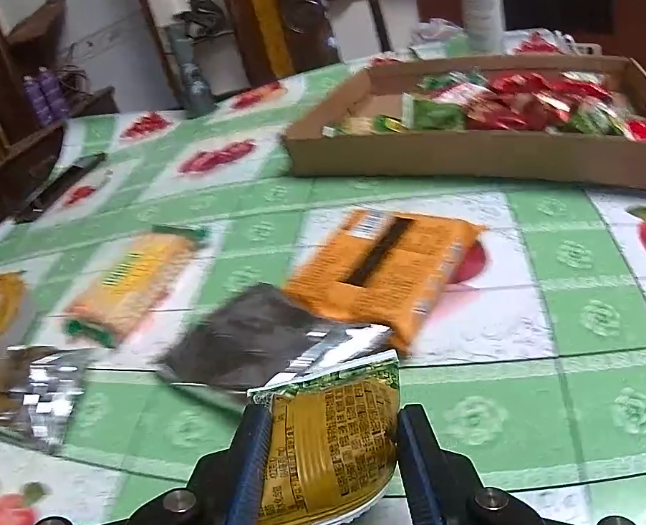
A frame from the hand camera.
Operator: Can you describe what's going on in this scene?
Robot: A black gripper is holding or closing around a yellow-brown packet with printed text, above a table with a green and white patterned cover. Several other packets lie nearby, including an orange one and a dark one. Farther back is an open cardboard box with red and green wrapped items in it.
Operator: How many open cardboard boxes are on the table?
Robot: There is one open cardboard box.
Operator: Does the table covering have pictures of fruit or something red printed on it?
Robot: Yes, it has red prints.
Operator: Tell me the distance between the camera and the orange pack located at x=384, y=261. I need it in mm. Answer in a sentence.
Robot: The depth of the orange pack located at x=384, y=261 is 218 mm.
